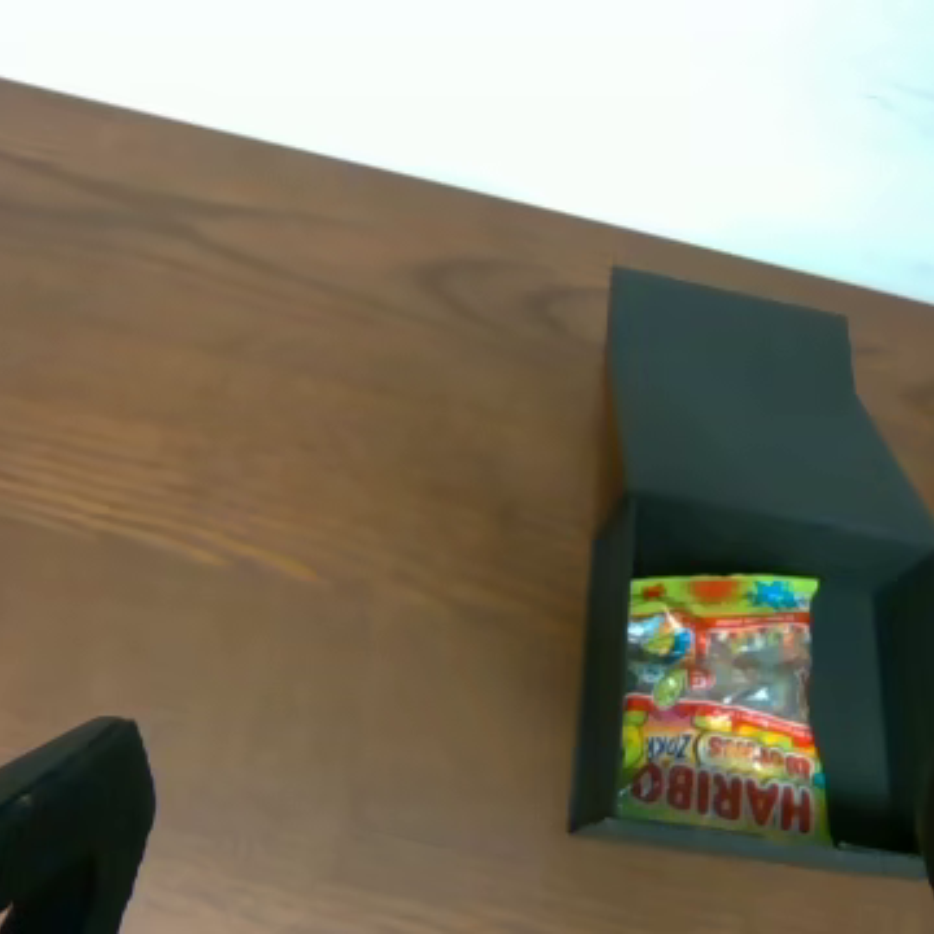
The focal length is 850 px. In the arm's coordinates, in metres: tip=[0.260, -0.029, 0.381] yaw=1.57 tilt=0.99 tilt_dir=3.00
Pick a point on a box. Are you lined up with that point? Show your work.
Box: at (764, 489)
Where the gripper would land, going straight down: (370, 908)
Error right in the picture ≈ 0.210 m
Error up in the picture ≈ 0.226 m
Picture right, in the arm's axes = (cos(yaw), sin(yaw)) = (cos(1.57), sin(1.57)) = (0.001, 1.000)
Picture up, in the arm's axes = (-sin(yaw), cos(yaw)) = (-1.000, 0.001)
Move = error right × picture right + error up × picture up = 0.210 × (0.001, 1.000) + 0.226 × (-1.000, 0.001) = (-0.226, 0.210) m
New position = tip + move = (0.260, -0.029) + (-0.226, 0.210) = (0.034, 0.181) m
Distance to move = √((-0.226)² + 0.210²) = 0.309 m
Lined up (within 0.02 m)? 0.309 ≥ 0.02, so no
